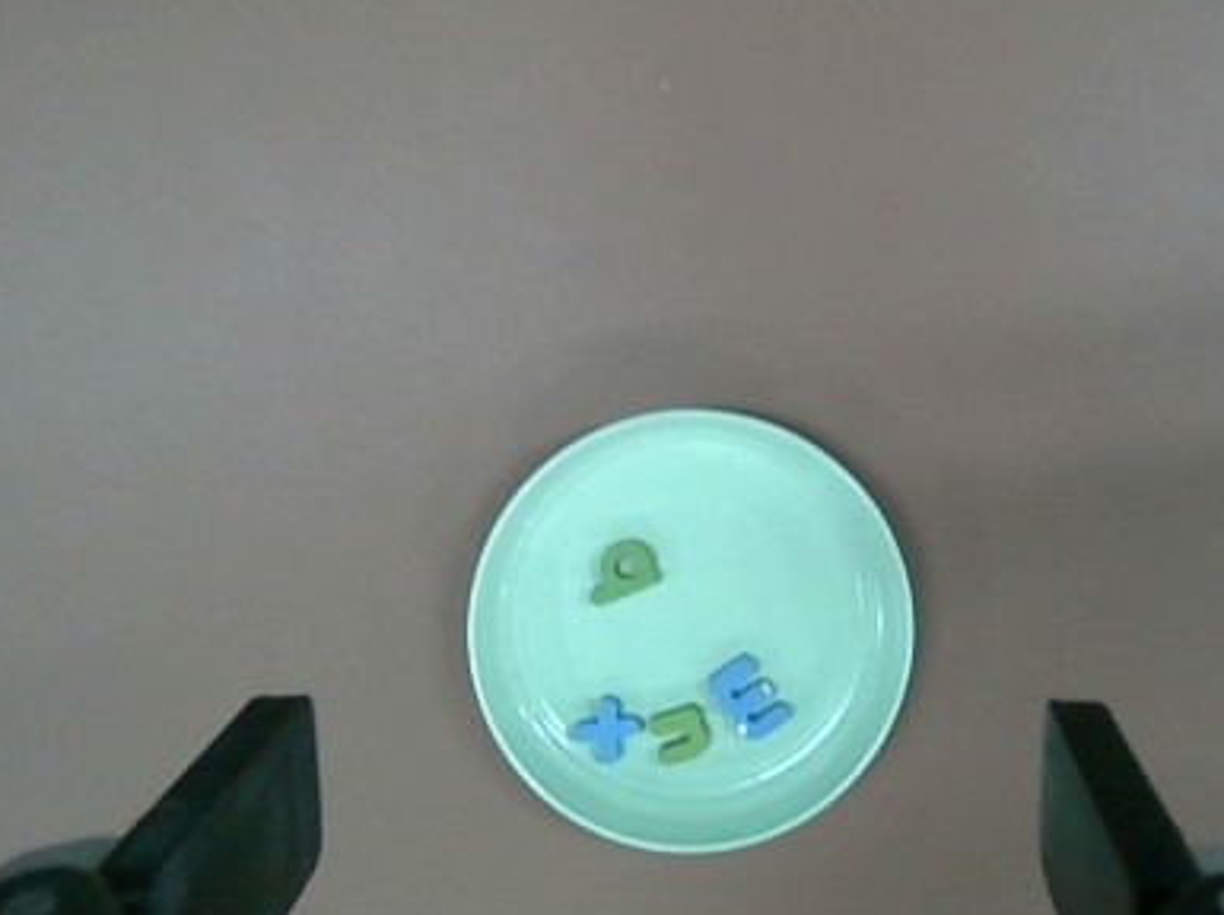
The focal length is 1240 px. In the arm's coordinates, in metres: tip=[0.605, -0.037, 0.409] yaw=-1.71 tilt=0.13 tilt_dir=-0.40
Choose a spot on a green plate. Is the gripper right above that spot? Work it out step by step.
Green plate: pixel (694, 624)
Where the gripper would land: (709, 475)
Offset right in the image ≈ -0.008 m
Offset up in the image ≈ -0.070 m
Image right, in the arm's axes = (cos(yaw), sin(yaw)) = (cos(-1.71), sin(-1.71)) = (-0.139, -0.990)
Image up, in the arm's axes = (-sin(yaw), cos(yaw)) = (0.990, -0.139)
Move = offset right × image right + offset up × image up = -0.008 × (-0.139, -0.990) + (-0.070) × (0.990, -0.139) = (-0.068, 0.018) m
New position = tip + move = (0.605, -0.037) + (-0.068, 0.018) = (0.537, -0.019) m
Distance to move = √((-0.068)² + 0.018²) = 0.070 m
Lined up (within 0.02 m)? 0.070 ≥ 0.02, so no
